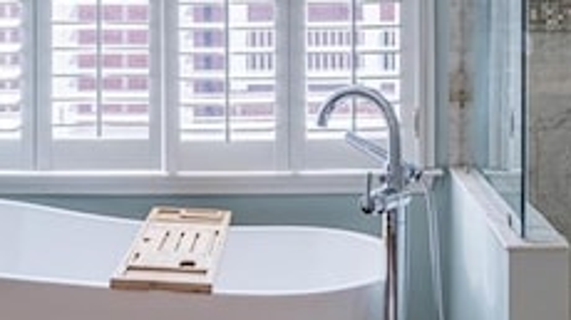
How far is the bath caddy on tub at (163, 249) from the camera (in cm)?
267.5
